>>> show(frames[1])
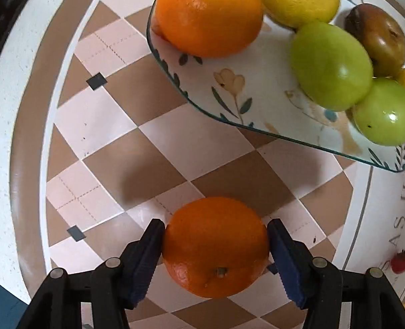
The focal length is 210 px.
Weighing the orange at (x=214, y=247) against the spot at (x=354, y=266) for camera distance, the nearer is the orange at (x=214, y=247).
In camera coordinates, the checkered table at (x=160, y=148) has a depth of 0.137 m.
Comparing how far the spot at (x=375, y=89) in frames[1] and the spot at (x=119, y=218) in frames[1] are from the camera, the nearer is the spot at (x=375, y=89) in frames[1].
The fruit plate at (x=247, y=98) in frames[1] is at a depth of 0.126 m.
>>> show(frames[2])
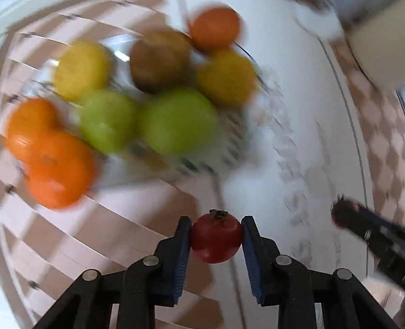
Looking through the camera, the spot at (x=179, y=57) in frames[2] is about 0.165 m away.
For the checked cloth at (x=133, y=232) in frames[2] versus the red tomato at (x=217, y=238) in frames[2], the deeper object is the checked cloth.
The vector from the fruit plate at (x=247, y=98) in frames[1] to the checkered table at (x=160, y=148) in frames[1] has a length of 0.067 m.
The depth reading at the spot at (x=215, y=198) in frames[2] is 0.205 m.
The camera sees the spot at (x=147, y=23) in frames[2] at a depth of 0.222 m.
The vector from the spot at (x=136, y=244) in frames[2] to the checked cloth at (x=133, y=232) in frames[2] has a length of 0.013 m.
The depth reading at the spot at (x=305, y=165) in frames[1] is 0.142 m.
